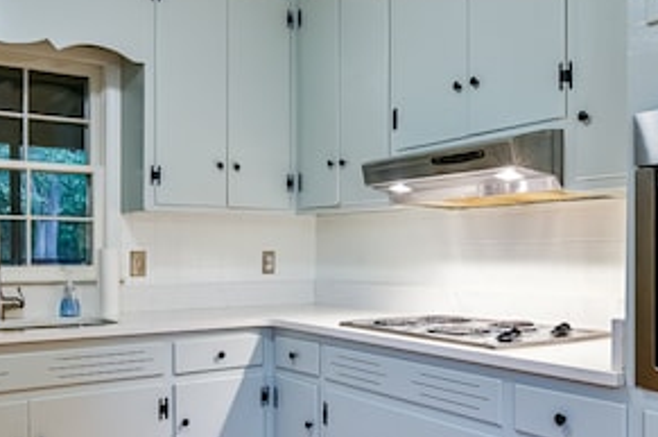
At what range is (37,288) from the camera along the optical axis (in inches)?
122

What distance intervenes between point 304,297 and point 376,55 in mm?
1389

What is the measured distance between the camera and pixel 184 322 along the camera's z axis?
9.47 feet

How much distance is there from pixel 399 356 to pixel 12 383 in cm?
134

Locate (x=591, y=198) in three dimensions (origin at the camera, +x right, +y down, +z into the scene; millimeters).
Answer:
(897, -66, 2492)

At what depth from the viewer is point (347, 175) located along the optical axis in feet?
10.3

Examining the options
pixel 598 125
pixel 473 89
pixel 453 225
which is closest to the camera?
pixel 598 125

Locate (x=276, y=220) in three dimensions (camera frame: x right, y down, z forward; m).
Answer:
(-0.27, 0.02, 3.76)

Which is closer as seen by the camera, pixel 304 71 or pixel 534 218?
pixel 534 218

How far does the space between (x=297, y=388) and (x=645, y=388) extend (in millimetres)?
1542

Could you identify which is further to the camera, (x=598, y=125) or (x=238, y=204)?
(x=238, y=204)

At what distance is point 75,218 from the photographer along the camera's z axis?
10.7 feet

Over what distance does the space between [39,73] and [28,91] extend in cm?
10

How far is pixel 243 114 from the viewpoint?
337 centimetres

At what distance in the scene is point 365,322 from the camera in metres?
2.72

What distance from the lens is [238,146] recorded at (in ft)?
11.0

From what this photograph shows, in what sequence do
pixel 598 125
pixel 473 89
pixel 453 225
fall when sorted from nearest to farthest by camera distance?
1. pixel 598 125
2. pixel 473 89
3. pixel 453 225

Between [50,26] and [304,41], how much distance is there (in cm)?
113

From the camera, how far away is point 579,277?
252 cm

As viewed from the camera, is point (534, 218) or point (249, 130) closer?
point (534, 218)

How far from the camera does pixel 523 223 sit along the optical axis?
274cm

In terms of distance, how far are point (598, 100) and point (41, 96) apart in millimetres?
2335

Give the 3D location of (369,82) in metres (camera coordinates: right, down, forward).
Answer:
(0.17, -0.55, 3.03)
